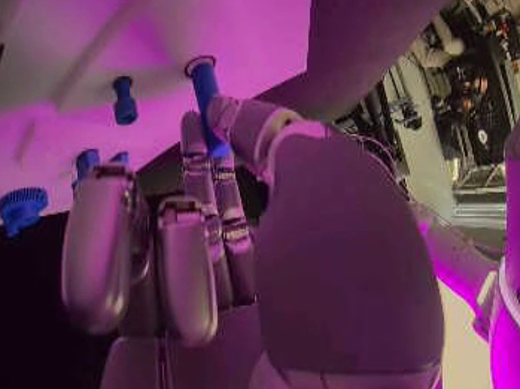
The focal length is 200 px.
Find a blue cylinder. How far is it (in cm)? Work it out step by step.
Pixel: (124, 108)
Edges: (123, 76), (126, 124)
Size in the image = sqrt((126 - 123)**2 + (124 - 76)**2) = 48 px
True size ~ 2.3 cm
Depth = focal length * true size / size in the image = 200 * 2.3 / 48 = 9.6 cm
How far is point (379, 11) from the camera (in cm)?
14.5
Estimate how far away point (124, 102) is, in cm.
9.1
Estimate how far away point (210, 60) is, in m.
0.12
